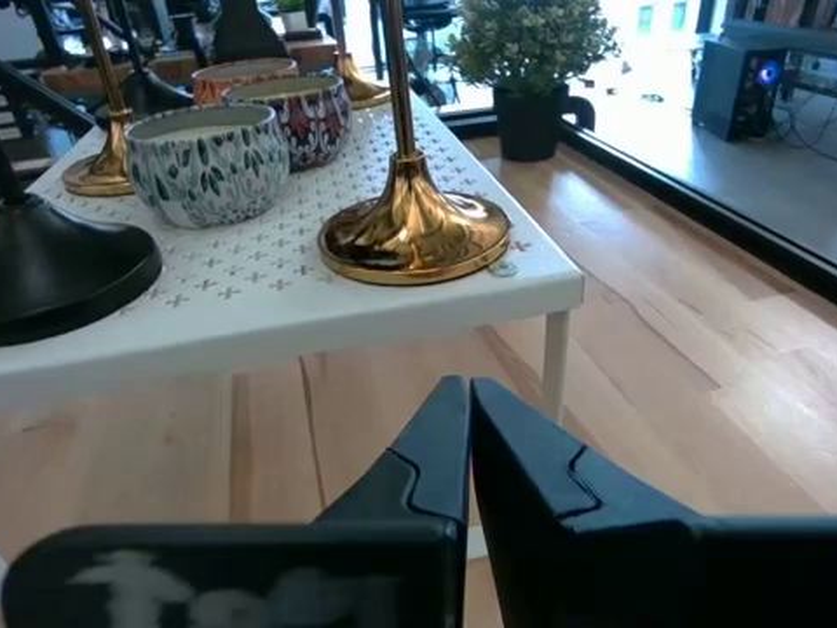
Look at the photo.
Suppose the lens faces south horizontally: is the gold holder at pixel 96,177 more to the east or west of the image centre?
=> east
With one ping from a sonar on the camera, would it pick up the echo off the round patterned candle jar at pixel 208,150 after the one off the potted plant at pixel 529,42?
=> no
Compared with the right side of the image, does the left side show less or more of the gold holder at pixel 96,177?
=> more
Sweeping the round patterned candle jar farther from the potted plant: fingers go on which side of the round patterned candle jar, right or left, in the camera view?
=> right
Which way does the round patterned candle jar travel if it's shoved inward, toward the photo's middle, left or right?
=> right
